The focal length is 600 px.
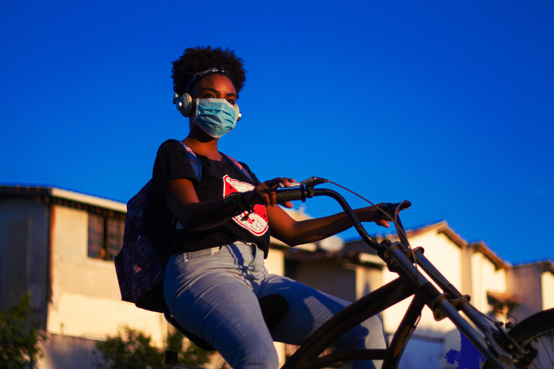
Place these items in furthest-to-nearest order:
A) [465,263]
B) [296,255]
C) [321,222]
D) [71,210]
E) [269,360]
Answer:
[465,263] > [296,255] > [71,210] > [321,222] > [269,360]

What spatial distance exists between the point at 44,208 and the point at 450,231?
48.8 feet

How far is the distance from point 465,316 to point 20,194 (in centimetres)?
1380

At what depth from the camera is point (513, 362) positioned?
203 cm

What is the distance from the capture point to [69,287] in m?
13.9

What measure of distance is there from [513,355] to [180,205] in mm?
1441

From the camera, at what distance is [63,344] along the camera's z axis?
456 inches

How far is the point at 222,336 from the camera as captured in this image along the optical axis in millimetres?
2480

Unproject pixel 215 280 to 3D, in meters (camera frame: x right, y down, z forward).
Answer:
(-0.27, 0.42, 2.60)

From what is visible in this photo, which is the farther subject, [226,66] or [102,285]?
[102,285]

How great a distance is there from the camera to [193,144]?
3.20 metres

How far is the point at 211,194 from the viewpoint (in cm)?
288

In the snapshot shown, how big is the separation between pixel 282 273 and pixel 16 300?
720 centimetres

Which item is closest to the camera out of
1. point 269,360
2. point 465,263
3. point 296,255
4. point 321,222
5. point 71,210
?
point 269,360

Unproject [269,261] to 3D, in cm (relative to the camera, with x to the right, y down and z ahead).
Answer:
(-23, 220, 1708)

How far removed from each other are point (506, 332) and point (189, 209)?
1.33 metres

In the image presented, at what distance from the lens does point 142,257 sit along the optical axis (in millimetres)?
2836

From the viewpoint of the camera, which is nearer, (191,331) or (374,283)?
(191,331)

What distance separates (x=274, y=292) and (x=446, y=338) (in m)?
1.29

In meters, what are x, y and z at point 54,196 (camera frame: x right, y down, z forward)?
(-5.12, 0.27, 13.73)

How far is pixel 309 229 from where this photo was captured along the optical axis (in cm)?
323

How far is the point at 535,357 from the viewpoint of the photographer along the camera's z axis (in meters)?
2.13

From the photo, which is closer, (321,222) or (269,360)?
(269,360)
